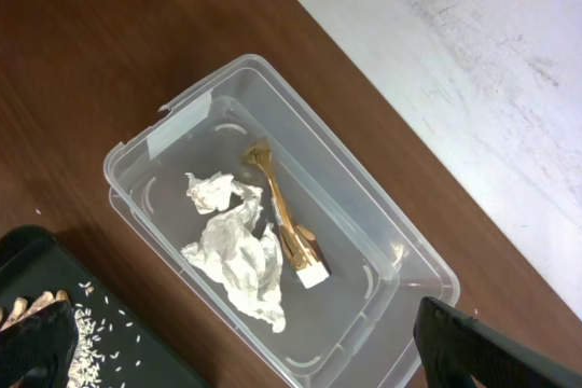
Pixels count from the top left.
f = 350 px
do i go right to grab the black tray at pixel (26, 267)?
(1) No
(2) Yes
(1) No
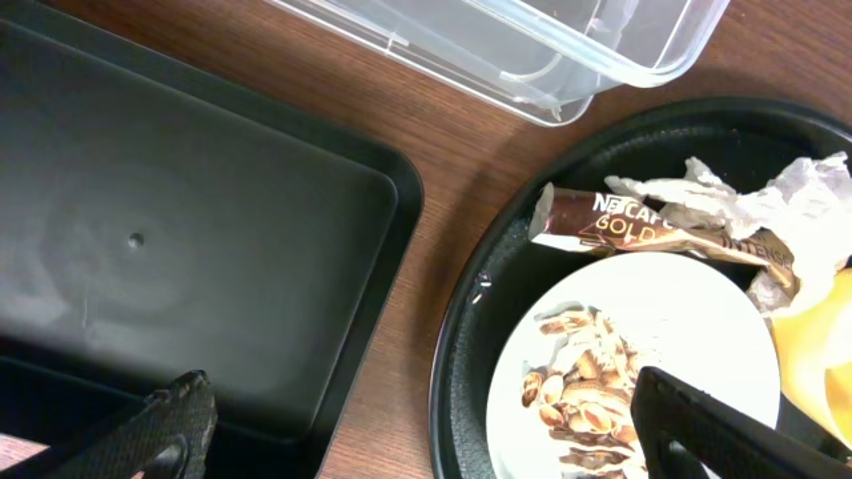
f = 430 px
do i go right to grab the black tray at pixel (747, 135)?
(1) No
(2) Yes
(2) Yes
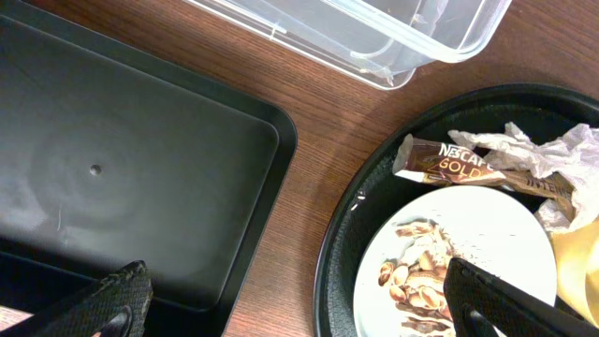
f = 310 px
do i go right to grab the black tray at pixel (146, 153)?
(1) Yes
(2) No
(2) No
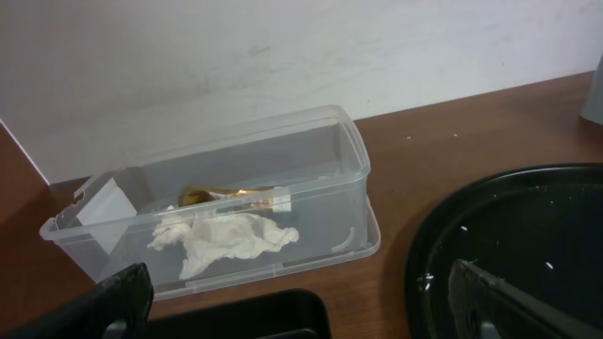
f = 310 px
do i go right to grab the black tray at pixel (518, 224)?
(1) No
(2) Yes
(2) Yes
